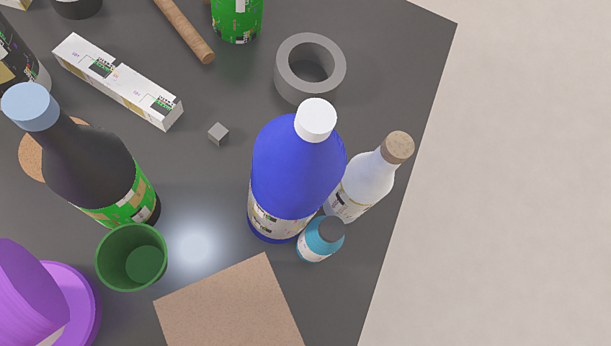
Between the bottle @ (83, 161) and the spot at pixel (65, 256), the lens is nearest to the bottle @ (83, 161).
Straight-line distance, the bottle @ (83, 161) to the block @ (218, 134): 26.0 cm.
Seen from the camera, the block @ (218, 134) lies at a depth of 58.3 cm.
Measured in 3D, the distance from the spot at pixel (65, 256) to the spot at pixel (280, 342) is 30.5 cm.
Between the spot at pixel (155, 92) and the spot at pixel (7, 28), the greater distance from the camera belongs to the spot at pixel (155, 92).
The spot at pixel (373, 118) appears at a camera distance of 66.3 cm.
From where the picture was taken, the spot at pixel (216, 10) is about 60.7 cm away.
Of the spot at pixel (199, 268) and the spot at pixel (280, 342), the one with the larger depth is the spot at pixel (199, 268).
